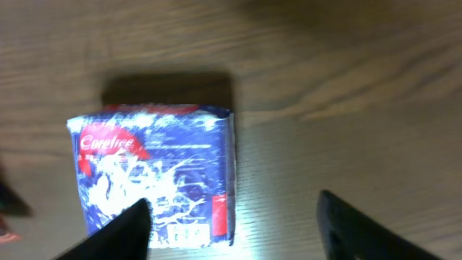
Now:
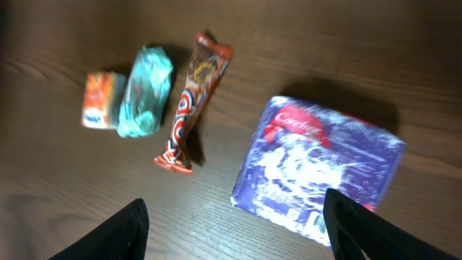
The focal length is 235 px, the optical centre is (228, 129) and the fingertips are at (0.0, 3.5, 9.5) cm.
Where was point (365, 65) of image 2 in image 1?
[139, 38]
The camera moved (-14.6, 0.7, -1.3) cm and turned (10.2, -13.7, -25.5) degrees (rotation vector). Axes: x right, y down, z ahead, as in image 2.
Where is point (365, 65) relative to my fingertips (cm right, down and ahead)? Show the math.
In image 1: (139, 38)
Lens distortion: small
Without the rotation = (139, 38) rotated by (-10.2, 13.7, 25.5) degrees = (234, 70)
Disparity in x = 234 - 365 = -131 px
Pixels from centre = 234 - 228 = 6 px
Depth = (focal length * move right - pixels from centre * move ahead) / disparity = (235 * (-14.6) - 6 * (-1.3)) / (-131) = (-3431 - (-7.8)) / (-131) = -3423.2 / (-131) = 26.1 cm
Right of the camera ≈ 15.4 cm
Down from the camera ≈ -7.1 cm
Offset = (right, down, depth) - fingertips = (15.4, -7.1, 26.1) - (0.0, 3.5, 9.5) = (15.4, -10.6, 16.6) cm
Would the fingertips close on that exact spot? no
